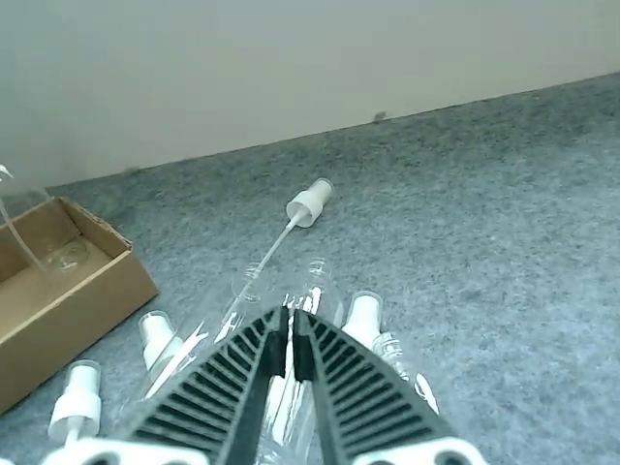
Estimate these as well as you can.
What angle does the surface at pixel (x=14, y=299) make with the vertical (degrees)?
88
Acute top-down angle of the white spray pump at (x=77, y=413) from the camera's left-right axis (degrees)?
81
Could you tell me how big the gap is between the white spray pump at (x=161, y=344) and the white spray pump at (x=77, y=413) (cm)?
2.8
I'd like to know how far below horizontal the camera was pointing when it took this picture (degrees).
38
